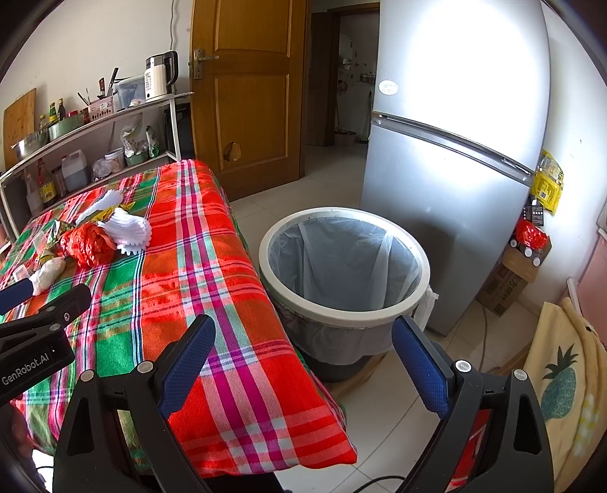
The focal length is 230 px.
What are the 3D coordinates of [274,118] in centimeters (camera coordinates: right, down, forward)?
(-18.1, -88.7, 133.0)

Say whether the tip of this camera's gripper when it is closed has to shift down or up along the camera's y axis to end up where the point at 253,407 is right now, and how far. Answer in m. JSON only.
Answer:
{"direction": "down", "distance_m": 0.060}

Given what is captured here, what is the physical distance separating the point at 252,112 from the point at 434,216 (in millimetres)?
1196

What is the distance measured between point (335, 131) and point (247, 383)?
10.796 feet

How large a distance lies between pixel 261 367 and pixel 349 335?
12.8 centimetres

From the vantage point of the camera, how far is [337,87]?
2.548m

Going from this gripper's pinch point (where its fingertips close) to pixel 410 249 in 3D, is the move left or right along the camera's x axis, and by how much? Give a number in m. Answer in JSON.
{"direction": "right", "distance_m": 0.167}

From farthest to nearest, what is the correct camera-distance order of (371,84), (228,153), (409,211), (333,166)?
1. (371,84)
2. (333,166)
3. (228,153)
4. (409,211)

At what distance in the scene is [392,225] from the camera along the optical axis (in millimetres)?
375

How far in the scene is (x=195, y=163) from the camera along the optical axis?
49.2cm

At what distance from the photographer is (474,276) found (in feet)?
1.697

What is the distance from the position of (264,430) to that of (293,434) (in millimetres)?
18

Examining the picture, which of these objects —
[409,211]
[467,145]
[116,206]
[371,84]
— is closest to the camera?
[116,206]

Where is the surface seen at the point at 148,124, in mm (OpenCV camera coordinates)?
(-947, -800, 1041)

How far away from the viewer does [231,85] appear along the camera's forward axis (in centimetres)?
101.0

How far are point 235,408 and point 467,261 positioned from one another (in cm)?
63.8

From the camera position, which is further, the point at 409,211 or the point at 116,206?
the point at 409,211

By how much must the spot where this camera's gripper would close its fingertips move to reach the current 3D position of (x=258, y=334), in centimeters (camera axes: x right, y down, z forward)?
(-3.4, 2.3, 3.5)

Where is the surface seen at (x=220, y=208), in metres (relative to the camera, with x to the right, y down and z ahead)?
(-0.120, -0.068, 0.322)

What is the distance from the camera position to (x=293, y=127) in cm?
146.0

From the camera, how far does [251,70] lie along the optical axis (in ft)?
3.359

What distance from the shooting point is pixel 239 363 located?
14.5 cm

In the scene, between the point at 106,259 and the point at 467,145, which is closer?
the point at 106,259

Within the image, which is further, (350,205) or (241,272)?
(350,205)

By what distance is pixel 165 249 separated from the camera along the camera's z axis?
0.781ft

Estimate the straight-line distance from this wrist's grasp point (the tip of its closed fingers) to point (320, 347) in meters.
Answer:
0.165
